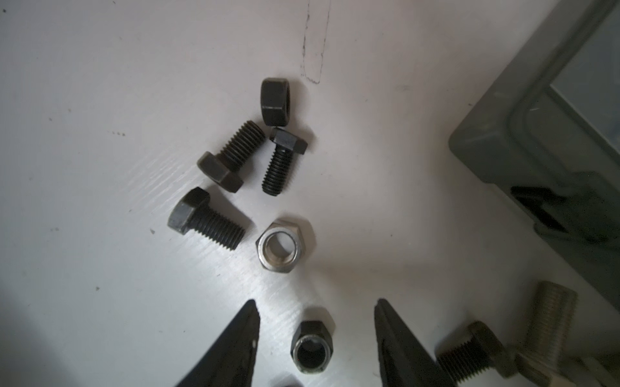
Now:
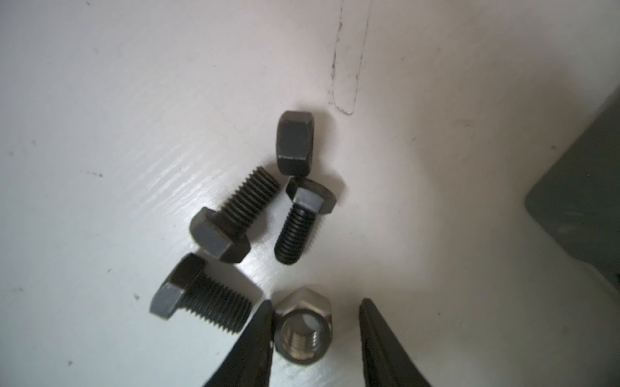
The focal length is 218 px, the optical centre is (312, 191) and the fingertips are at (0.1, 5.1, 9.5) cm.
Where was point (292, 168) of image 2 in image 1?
[273, 119]
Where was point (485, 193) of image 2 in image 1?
[420, 139]
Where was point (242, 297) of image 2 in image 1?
[236, 225]
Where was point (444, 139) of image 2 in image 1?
[389, 100]
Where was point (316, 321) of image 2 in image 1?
[290, 240]
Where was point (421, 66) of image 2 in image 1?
[370, 46]
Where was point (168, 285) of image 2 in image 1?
[182, 204]
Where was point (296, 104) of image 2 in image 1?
[275, 75]
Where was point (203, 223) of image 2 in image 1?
[207, 157]
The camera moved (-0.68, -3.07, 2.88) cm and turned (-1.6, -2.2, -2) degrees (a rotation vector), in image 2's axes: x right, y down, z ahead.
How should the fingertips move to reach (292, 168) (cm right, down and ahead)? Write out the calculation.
Same point in image 1: (273, 119)
Lens distortion: small, but non-square pixels can throw off triangulation
Depth ≈ 8.2 cm
Right of the camera = (x - centre x) · depth / focal length = (292 - 312) · 8.2 / 218 = -0.8 cm
Down from the camera = (y - centre y) · depth / focal length = (168 - 191) · 8.2 / 218 = -0.9 cm
Offset = (right, down, depth) - fingertips = (-0.8, -0.9, 8.2) - (0.1, 5.1, 9.5) = (-0.9, -6.0, -1.3) cm
Would closing now pinch that exact spot? no
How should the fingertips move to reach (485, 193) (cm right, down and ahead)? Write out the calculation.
Same point in image 1: (420, 139)
Lens distortion: small, but non-square pixels can throw off triangulation
Depth ≈ 9.7 cm
Right of the camera = (x - centre x) · depth / focal length = (485 - 312) · 9.7 / 218 = 7.7 cm
Down from the camera = (y - centre y) · depth / focal length = (193 - 191) · 9.7 / 218 = 0.1 cm
Offset = (right, down, depth) - fingertips = (7.7, 0.1, 9.7) - (0.1, 5.1, 9.5) = (7.6, -5.0, 0.2) cm
Would closing now pinch that exact spot? no
